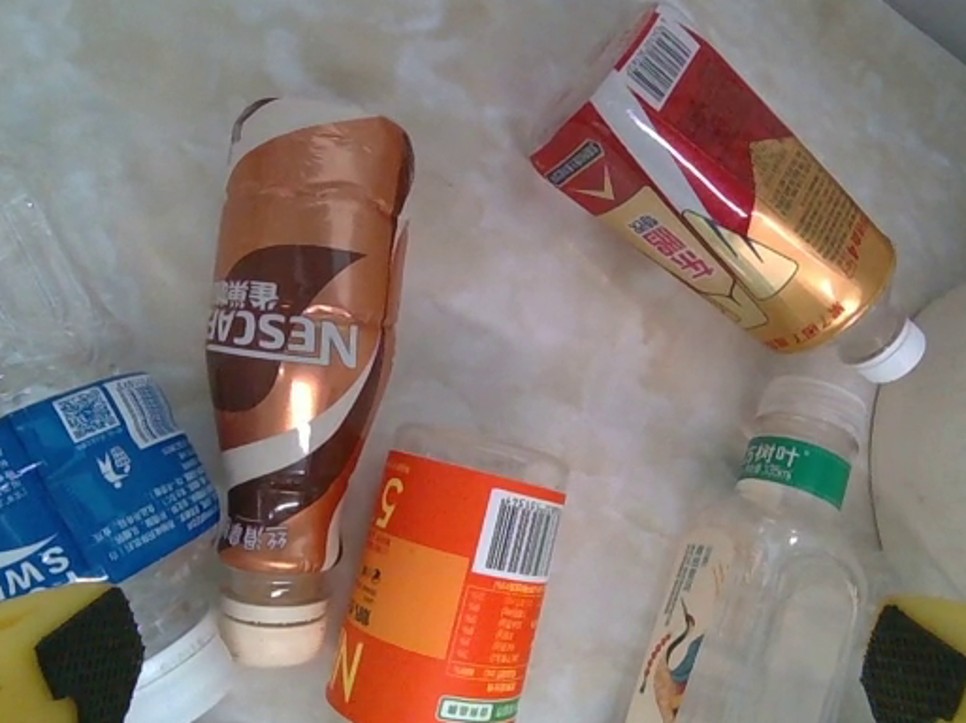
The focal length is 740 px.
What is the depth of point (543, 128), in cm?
28.2
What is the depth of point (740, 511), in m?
0.282
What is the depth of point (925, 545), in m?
0.320
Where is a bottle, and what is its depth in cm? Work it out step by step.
Position in the image: (437, 633)
Endpoints: (348, 607), (530, 650)
Apparent size = √((530 - 348)² + (650 - 607)²) = 187 px
Actual size ≈ 5.5 cm
Distance = focal length × actual size / apparent size = 740 × 5.5 / 187 = 21.8 cm
